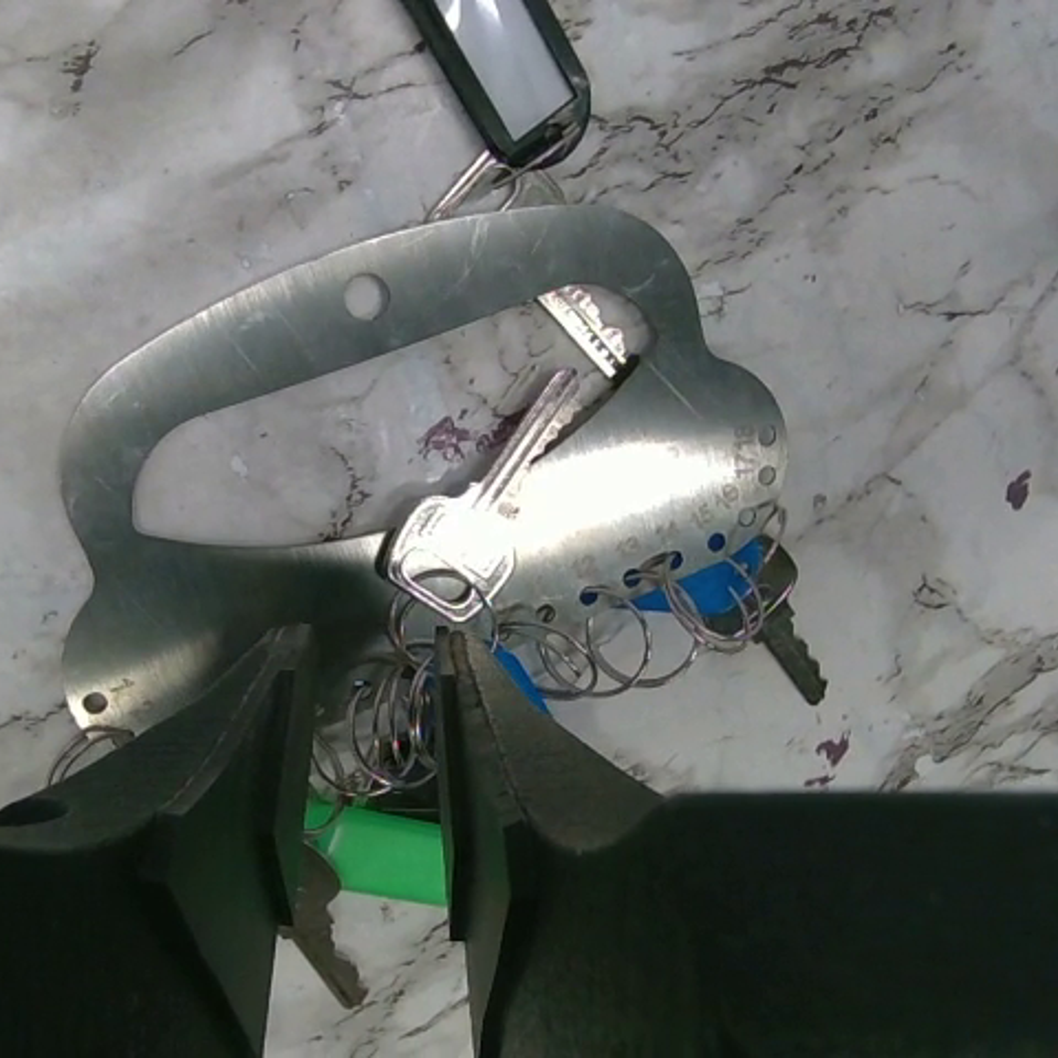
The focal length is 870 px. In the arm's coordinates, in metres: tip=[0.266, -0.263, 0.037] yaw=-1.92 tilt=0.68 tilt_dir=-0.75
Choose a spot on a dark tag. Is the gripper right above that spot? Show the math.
Dark tag: pixel (494, 62)
Spot straight below the gripper: (345, 610)
Error right in the picture ≈ 0.028 m
Error up in the picture ≈ 0.099 m
Picture right, in the arm's axes = (cos(yaw), sin(yaw)) = (cos(-1.92), sin(-1.92)) = (-0.342, -0.940)
Picture up, in the arm's axes = (-sin(yaw), cos(yaw)) = (0.940, -0.342)
Move = error right * picture right + error up * picture up = 0.028 * (-0.342, -0.940) + 0.099 * (0.940, -0.342) = (0.083, -0.060) m
Target = tip + move = (0.266, -0.263) + (0.083, -0.060) = (0.349, -0.323) m
Distance to move = sqrt(0.083^2 + (-0.060)^2) = 0.102 m
Lined up (within 0.02 m)? 0.102 >= 0.02, so no
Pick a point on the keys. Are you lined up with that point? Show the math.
Keys: pixel (477, 503)
Spot straight below the gripper: (345, 610)
Error right in the picture ≈ 0.026 m
Error up in the picture ≈ 0.020 m
Picture right, in the arm's axes = (cos(yaw), sin(yaw)) = (cos(-1.92), sin(-1.92)) = (-0.342, -0.940)
Picture up, in the arm's axes = (-sin(yaw), cos(yaw)) = (0.940, -0.342)
Move = error right * picture right + error up * picture up = 0.026 * (-0.342, -0.940) + 0.020 * (0.940, -0.342) = (0.010, -0.031) m
Target = tip + move = (0.266, -0.263) + (0.010, -0.031) = (0.276, -0.294) m
Distance to move = sqrt(0.010^2 + (-0.031)^2) = 0.033 m
Lined up (within 0.02 m)? 0.033 >= 0.02, so no
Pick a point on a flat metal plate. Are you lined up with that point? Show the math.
Flat metal plate: pixel (252, 373)
Spot straight below the gripper: (345, 610)
Error right in the picture ≈ -0.015 m
Error up in the picture ≈ 0.045 m
Picture right, in the arm's axes = (cos(yaw), sin(yaw)) = (cos(-1.92), sin(-1.92)) = (-0.342, -0.940)
Picture up, in the arm's axes = (-sin(yaw), cos(yaw)) = (0.940, -0.342)
Move = error right * picture right + error up * picture up = -0.015 * (-0.342, -0.940) + 0.045 * (0.940, -0.342) = (0.047, -0.001) m
Target = tip + move = (0.266, -0.263) + (0.047, -0.001) = (0.313, -0.264) m
Distance to move = sqrt(0.047^2 + (-0.001)^2) = 0.047 m
Lined up (within 0.02 m)? 0.047 >= 0.02, so no
